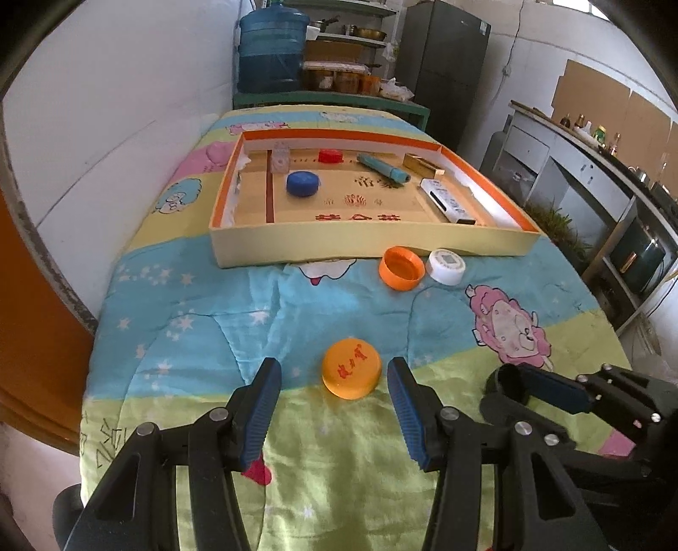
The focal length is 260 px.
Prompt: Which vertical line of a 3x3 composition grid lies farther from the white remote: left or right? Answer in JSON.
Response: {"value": "left"}

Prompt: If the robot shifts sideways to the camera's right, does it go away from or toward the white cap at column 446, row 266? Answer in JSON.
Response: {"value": "toward"}

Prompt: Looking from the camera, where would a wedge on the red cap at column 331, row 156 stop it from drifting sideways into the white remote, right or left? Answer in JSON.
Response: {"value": "right"}

